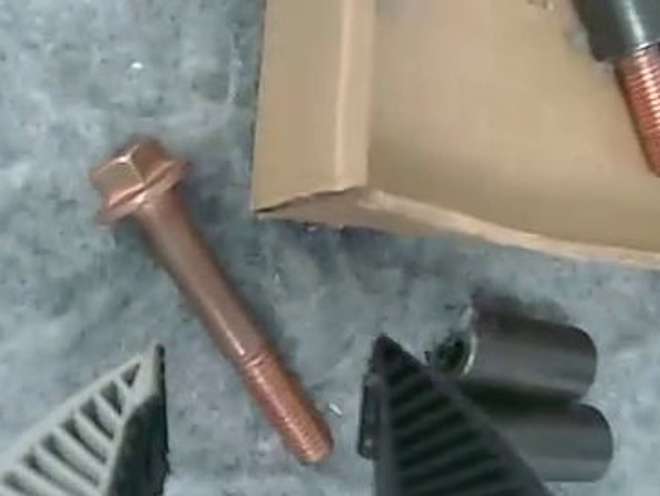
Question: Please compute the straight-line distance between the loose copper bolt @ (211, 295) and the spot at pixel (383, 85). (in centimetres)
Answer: 6.3 centimetres

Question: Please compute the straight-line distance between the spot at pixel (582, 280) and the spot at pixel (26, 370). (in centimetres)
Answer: 12.9 centimetres

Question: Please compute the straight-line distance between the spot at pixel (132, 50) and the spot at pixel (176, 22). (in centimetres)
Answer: 1.1 centimetres

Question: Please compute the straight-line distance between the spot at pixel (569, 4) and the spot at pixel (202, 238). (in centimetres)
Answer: 11.1 centimetres

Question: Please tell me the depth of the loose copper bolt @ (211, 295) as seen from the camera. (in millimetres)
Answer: 159 millimetres

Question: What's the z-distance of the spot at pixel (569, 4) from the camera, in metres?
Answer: 0.209 metres

